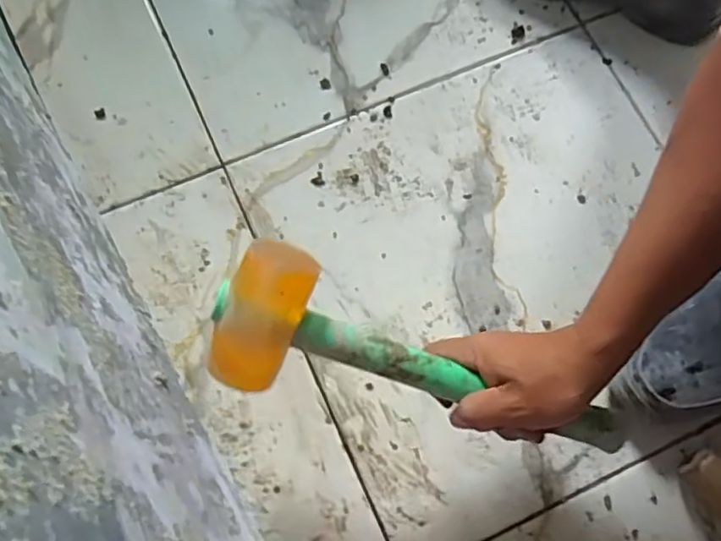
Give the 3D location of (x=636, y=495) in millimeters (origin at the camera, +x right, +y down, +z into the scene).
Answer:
(234, 191, 529)

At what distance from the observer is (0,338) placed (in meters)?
0.204

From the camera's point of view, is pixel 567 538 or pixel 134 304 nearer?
pixel 134 304

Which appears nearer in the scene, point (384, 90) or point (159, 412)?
point (159, 412)

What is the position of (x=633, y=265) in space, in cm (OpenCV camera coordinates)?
(17.1, -0.3, 39.3)

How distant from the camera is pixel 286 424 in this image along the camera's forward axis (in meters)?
0.530

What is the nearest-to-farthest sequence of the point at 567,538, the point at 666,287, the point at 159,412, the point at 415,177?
the point at 159,412
the point at 666,287
the point at 567,538
the point at 415,177

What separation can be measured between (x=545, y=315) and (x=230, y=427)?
294mm

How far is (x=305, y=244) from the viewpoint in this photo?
1.900 feet

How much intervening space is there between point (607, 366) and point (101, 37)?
563 mm

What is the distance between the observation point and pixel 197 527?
298 millimetres

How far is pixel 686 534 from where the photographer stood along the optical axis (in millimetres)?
523

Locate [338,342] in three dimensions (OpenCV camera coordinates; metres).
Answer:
(-0.015, 0.048, 0.413)

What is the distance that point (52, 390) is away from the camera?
0.719 feet

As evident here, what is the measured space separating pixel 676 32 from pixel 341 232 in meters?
0.399

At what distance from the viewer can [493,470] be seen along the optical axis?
0.531 metres

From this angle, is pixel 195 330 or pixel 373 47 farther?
pixel 373 47

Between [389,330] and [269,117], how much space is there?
242 mm

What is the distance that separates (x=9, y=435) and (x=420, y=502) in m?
0.404

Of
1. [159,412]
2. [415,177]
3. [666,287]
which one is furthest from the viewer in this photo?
[415,177]

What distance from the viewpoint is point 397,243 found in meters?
0.581

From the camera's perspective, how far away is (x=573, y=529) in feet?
1.711

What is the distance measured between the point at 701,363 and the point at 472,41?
1.242 ft
